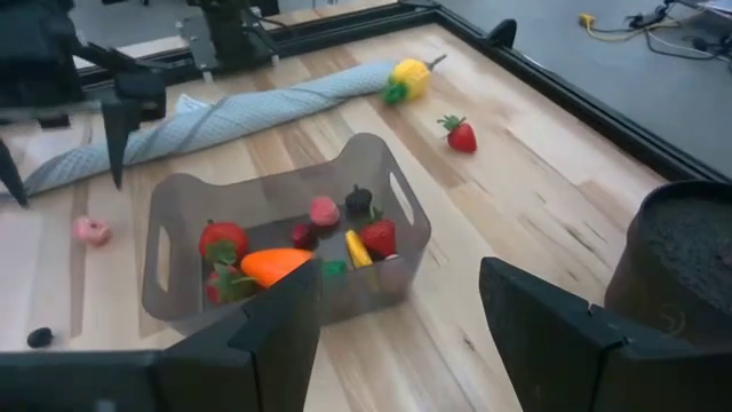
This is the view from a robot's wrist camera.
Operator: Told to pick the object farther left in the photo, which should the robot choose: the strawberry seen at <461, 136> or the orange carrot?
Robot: The orange carrot.
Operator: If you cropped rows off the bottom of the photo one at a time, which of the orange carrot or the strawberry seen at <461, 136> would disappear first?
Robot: The orange carrot.
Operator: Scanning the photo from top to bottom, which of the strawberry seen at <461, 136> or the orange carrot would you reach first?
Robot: The strawberry.
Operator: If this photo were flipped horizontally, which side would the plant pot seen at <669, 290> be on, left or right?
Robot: Left.
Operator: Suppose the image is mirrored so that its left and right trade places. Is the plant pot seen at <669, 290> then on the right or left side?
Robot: Left.
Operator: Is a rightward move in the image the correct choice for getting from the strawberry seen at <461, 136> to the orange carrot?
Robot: No.
